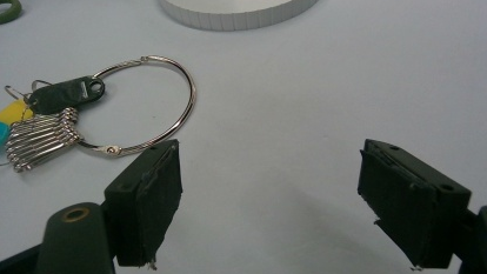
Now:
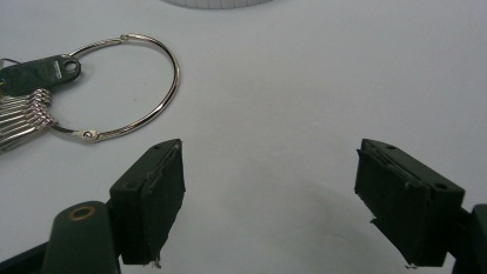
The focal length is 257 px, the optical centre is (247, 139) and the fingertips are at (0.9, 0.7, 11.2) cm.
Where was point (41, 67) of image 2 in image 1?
[70, 88]
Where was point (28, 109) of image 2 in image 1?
[58, 127]
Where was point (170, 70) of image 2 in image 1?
[186, 89]
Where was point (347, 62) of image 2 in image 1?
[354, 75]
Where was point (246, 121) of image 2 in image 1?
[258, 137]
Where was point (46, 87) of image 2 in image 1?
[74, 106]
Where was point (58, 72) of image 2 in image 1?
[84, 92]
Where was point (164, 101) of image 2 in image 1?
[181, 119]
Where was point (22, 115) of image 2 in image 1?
[53, 132]
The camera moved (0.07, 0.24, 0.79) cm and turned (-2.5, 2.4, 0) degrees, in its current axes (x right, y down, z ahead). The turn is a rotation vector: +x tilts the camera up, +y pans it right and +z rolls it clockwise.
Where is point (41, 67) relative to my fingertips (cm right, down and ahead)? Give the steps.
In image 1: (70, 88)
Lens distortion: small
Without the rotation = (70, 88) rotated by (2.5, -2.4, 0) degrees = (52, 74)
Parallax in x = 52 - 41 = 11 px
Pixels from centre = 52 - 247 = -195 px
Depth = (focal length * move right - pixels from centre * move ahead) / parallax = (257 * 0.07 - (-195) * 0.79) / 11 = (17.99 - (-154.05)) / 11 = 172.04 / 11 = 15.6 cm
Right of the camera ~ -12.7 cm
Down from the camera ~ -4.4 cm
From the fingertips = (right, down, depth) - fingertips = (-12.7, -4.4, 15.6) - (0.9, 0.7, 11.2) = (-13.6, -5.1, 4.4) cm
Would the fingertips close on that exact spot? no
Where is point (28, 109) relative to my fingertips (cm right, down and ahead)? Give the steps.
In image 1: (58, 127)
Lens distortion: small
Without the rotation = (58, 127) rotated by (2.5, -2.4, 0) degrees = (40, 115)
Parallax in x = 40 - 28 = 12 px
Pixels from centre = 40 - 247 = -207 px
Depth = (focal length * move right - pixels from centre * move ahead) / parallax = (257 * 0.07 - (-207) * 0.79) / 12 = (17.99 - (-163.53)) / 12 = 181.52 / 12 = 15.1 cm
Right of the camera = (x - centre x) * depth / focal length = (28 - 247) * 15.1 / 257 = -12.9 cm
Down from the camera = (y - centre y) * depth / focal length = (109 - 139) * 15.1 / 257 = -1.8 cm
From the fingertips = (right, down, depth) - fingertips = (-12.9, -1.8, 15.1) - (0.9, 0.7, 11.2) = (-13.8, -2.5, 3.9) cm
Would the fingertips close on that exact spot? no
